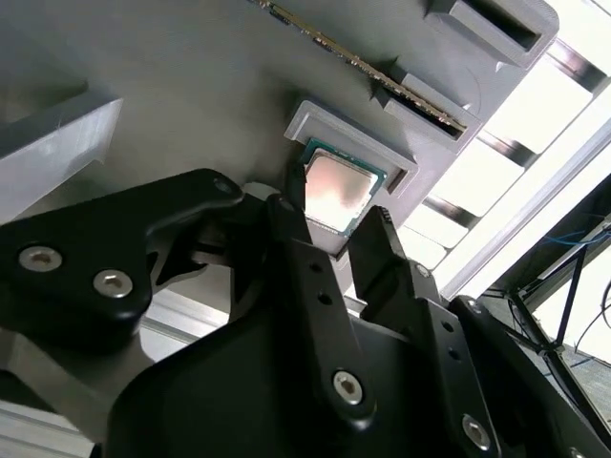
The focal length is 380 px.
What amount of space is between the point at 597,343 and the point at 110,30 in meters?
1.600

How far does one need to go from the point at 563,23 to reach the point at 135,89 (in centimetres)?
17.6

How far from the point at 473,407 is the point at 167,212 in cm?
7.9

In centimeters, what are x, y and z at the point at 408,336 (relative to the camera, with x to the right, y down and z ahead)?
(2.6, 2.8, 9.6)

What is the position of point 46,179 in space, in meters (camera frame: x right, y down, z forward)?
(-0.093, -0.017, 0.134)

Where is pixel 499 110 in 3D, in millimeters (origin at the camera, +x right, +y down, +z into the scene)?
(86, -52, 166)

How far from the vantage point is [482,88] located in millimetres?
155

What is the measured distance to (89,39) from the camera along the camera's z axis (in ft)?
0.490

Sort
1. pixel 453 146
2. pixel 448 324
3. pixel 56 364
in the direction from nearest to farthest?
pixel 56 364
pixel 448 324
pixel 453 146

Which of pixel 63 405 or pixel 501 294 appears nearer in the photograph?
pixel 63 405

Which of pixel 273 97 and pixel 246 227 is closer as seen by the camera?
pixel 246 227

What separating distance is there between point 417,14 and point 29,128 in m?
0.141

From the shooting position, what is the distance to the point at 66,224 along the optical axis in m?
0.076

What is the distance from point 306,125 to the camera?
155 millimetres

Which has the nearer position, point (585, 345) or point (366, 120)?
point (366, 120)

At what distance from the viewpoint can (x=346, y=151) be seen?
0.161 metres

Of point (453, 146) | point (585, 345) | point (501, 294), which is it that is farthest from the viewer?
point (585, 345)

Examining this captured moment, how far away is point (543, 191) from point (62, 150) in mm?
214

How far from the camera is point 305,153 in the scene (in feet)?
0.527

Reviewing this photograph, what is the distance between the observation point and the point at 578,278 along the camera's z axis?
1007mm

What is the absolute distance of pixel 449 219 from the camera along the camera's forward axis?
0.197 metres

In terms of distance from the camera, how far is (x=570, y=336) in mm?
1234

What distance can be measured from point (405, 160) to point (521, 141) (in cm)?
6.1
